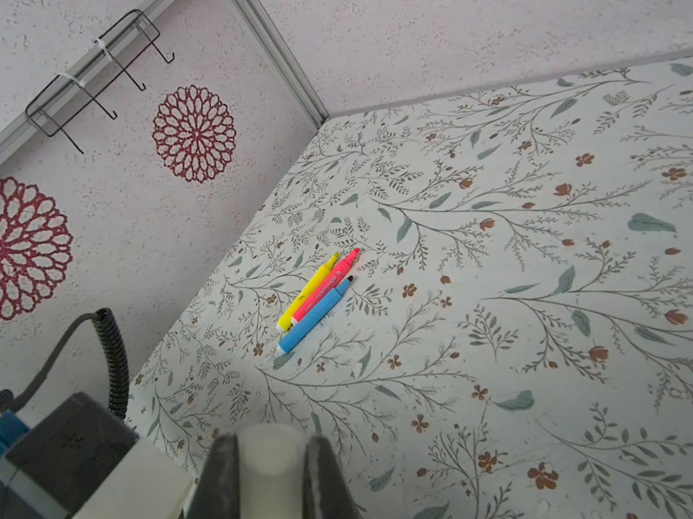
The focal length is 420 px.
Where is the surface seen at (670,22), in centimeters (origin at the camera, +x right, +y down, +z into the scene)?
(34.5, -24.5, 50.7)

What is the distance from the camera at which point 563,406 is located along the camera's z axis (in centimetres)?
34.3

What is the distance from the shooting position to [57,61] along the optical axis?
56.7 cm

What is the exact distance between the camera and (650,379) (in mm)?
329

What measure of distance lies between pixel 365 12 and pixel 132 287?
1.954 feet

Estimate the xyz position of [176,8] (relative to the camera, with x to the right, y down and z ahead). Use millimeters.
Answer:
(-304, -423, 680)

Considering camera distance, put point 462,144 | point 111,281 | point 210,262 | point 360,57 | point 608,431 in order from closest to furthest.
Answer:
point 608,431, point 462,144, point 111,281, point 360,57, point 210,262

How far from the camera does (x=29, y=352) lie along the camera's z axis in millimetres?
605

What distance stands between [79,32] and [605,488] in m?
0.80

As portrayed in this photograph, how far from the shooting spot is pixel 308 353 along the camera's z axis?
494 millimetres

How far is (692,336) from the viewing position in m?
0.33

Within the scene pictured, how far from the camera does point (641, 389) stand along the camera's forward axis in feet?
1.07

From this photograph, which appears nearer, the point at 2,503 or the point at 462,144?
the point at 2,503

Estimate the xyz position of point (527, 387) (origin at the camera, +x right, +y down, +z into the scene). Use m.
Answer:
(0.134, 0.090, 0.363)

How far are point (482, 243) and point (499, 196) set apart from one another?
63 mm

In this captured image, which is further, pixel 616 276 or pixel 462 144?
pixel 462 144

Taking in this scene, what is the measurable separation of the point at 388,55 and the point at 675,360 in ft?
1.86

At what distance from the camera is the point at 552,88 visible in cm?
55.9

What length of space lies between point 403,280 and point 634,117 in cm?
27.3

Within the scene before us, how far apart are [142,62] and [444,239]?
56.8 cm

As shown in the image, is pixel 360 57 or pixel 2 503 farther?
pixel 360 57

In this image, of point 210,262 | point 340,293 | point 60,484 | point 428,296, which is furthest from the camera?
point 210,262

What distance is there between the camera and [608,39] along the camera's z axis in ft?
1.79
